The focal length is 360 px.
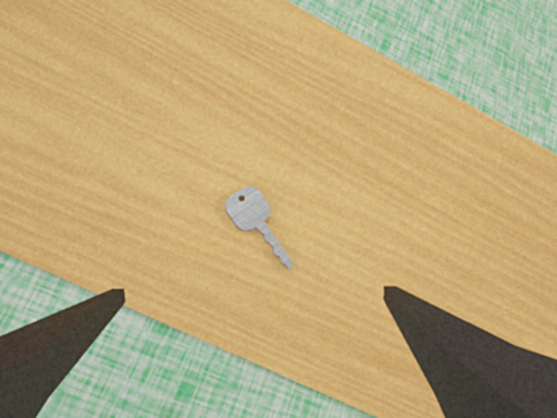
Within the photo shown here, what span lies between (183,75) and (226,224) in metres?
0.098

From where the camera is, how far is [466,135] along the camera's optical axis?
26.7 cm

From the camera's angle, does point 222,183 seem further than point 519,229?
No

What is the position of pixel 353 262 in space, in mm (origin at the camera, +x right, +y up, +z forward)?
(46, -33, 223)

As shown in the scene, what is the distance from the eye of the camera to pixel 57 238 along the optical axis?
188 millimetres

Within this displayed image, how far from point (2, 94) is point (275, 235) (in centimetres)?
17.0

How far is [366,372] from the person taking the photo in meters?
0.209

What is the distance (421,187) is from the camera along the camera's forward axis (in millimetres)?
248

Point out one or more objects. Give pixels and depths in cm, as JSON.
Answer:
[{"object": "key", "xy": [255, 218], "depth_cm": 21.1}]

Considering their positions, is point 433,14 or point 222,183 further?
point 433,14

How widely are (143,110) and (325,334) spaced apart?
6.70 inches

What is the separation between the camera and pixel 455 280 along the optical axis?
0.237 metres

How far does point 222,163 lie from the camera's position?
0.716 ft

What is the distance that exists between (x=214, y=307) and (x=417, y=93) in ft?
0.680

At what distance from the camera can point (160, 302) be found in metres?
0.192

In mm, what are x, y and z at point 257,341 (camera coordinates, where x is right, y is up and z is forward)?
(-12, -73, 199)

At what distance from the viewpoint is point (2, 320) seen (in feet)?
0.578

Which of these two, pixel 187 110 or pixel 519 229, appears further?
pixel 519 229
